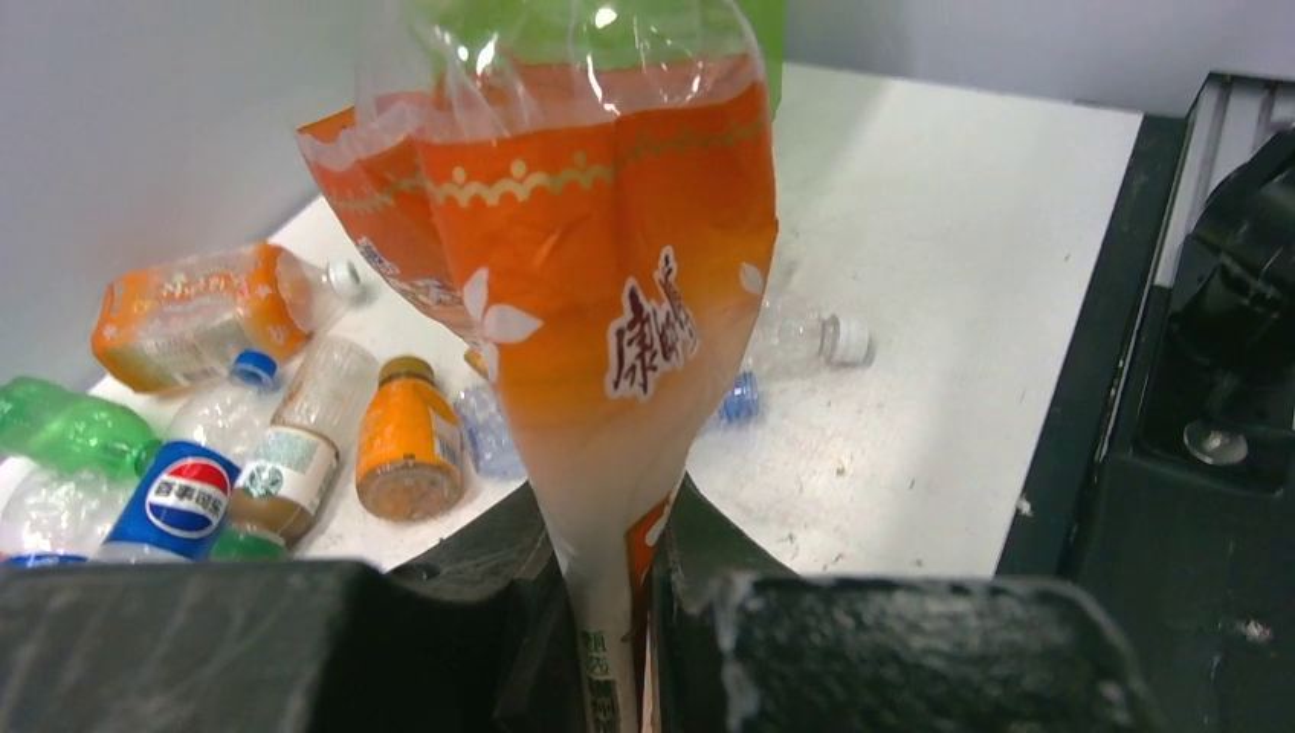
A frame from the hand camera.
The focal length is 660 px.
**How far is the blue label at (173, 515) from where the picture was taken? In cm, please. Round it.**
42 centimetres

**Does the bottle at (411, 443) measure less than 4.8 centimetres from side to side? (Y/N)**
N

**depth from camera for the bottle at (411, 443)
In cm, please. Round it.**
41 centimetres

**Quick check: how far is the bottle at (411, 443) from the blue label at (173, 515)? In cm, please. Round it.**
16 centimetres

